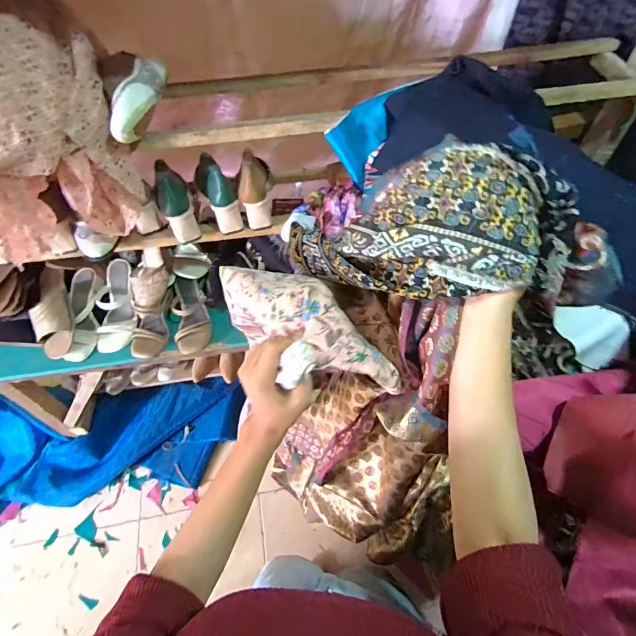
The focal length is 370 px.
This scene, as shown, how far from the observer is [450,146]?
0.342 meters

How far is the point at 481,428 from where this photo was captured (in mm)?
331

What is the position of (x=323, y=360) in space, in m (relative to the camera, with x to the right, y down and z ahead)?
(0.005, 0.040, 0.356)

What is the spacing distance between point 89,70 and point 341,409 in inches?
24.59

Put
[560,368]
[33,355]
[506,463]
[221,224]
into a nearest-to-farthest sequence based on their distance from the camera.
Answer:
[506,463], [560,368], [221,224], [33,355]

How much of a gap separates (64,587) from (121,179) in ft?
4.074

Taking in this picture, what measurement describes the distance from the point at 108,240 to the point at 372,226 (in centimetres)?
58.7

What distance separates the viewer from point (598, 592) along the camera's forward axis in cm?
32.4

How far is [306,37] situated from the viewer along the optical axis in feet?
3.004

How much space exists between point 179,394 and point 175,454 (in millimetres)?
208

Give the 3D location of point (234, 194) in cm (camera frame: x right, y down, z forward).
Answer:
(-16.3, -24.3, 73.1)

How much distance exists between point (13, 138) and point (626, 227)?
0.822 metres

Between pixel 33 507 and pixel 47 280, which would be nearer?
pixel 47 280

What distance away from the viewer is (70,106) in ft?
1.790

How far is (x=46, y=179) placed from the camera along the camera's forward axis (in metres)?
0.600

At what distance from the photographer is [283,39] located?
899 millimetres

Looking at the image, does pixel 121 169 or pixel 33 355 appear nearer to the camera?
pixel 121 169

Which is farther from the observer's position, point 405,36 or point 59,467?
point 59,467

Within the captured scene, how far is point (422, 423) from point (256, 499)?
1.033 metres

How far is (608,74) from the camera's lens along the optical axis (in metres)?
0.779

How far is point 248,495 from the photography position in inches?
15.70

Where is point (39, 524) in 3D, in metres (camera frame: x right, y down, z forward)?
(-0.885, 0.657, 1.187)

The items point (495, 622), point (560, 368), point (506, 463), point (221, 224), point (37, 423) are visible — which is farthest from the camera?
point (37, 423)
